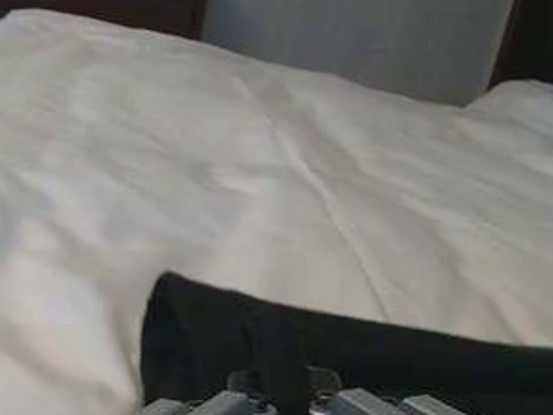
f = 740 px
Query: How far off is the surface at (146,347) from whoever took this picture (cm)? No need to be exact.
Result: 27
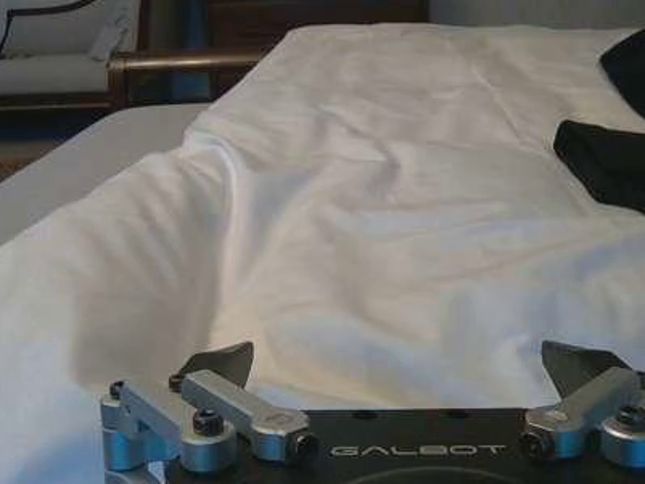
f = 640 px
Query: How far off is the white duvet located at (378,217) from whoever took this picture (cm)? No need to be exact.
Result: 46
